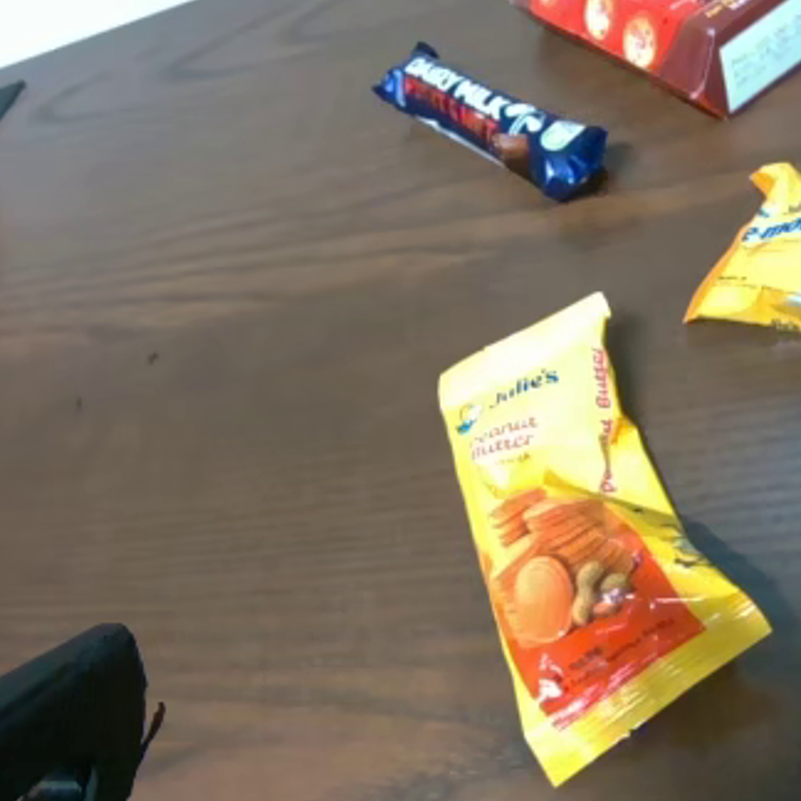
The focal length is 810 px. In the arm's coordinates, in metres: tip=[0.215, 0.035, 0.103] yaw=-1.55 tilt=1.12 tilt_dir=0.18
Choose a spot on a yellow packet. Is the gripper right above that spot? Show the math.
Yellow packet: pixel (624, 619)
Where the gripper would land: below the picture
Gap right in the picture: about -0.006 m
Gap up in the picture: about 0.045 m
Picture right, in the arm's axes = (cos(yaw), sin(yaw)) = (cos(-1.55), sin(-1.55)) = (0.021, -1.000)
Picture up, in the arm's axes = (-sin(yaw), cos(yaw)) = (1.000, 0.021)
Move = gap right * picture right + gap up * picture up = -0.006 * (0.021, -1.000) + 0.045 * (1.000, 0.021) = (0.045, 0.007) m
New position = tip + move = (0.215, 0.035) + (0.045, 0.007) = (0.260, 0.042) m
Distance to move = sqrt(0.045^2 + 0.007^2) = 0.046 m
Lined up (within 0.02 m)? 0.046 >= 0.02, so no
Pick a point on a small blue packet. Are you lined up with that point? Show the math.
Small blue packet: pixel (532, 139)
Where the gripper would land: below the picture
Gap right in the picture: about -0.025 m
Gap up in the picture: about 0.240 m
Picture right, in the arm's axes = (cos(yaw), sin(yaw)) = (cos(-1.55), sin(-1.55)) = (0.021, -1.000)
Picture up, in the arm's axes = (-sin(yaw), cos(yaw)) = (1.000, 0.021)
Move = gap right * picture right + gap up * picture up = -0.025 * (0.021, -1.000) + 0.240 * (1.000, 0.021) = (0.239, 0.030) m
New position = tip + move = (0.215, 0.035) + (0.239, 0.030) = (0.454, 0.065) m
Distance to move = sqrt(0.239^2 + 0.030^2) = 0.241 m
Lined up (within 0.02 m)? 0.241 >= 0.02, so no
